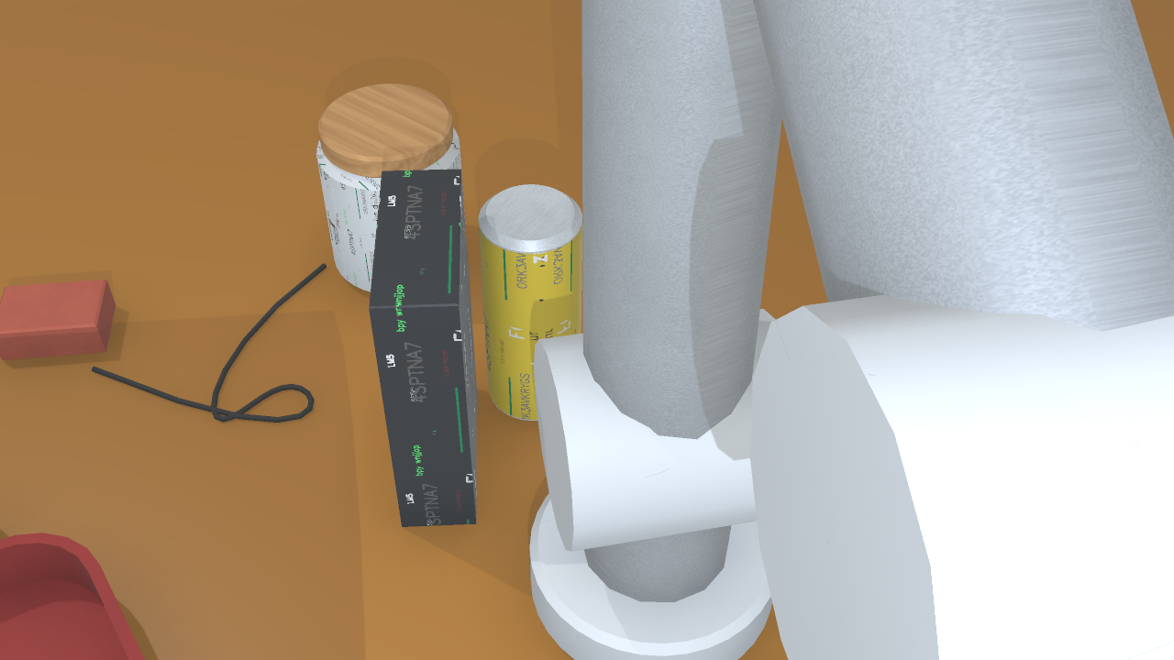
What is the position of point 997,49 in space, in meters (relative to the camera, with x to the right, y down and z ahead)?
(0.073, -0.050, 0.220)

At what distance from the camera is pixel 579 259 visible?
639 millimetres

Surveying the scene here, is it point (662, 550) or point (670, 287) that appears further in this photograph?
point (662, 550)

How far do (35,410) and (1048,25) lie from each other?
63.4 cm

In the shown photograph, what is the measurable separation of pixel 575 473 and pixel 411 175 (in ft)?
0.627

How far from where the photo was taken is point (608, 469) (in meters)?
0.497

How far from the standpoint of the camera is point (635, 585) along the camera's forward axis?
0.573 meters

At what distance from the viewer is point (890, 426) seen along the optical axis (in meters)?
0.194

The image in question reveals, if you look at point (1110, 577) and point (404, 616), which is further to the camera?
point (404, 616)

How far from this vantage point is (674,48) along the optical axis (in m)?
0.388

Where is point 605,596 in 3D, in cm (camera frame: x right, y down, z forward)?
(0.9, 12.5, 58.2)

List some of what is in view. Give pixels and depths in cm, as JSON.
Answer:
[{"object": "block", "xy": [55, 319], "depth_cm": 72.4}, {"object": "box", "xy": [426, 345], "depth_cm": 55.7}]

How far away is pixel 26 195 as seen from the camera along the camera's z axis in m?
0.844

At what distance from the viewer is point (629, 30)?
15.39 inches

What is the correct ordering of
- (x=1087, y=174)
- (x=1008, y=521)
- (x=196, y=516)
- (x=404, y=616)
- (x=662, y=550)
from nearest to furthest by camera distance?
(x=1008, y=521) → (x=1087, y=174) → (x=662, y=550) → (x=404, y=616) → (x=196, y=516)

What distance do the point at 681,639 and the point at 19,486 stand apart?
367mm

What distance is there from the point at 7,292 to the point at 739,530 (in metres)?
0.457

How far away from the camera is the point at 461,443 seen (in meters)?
0.606
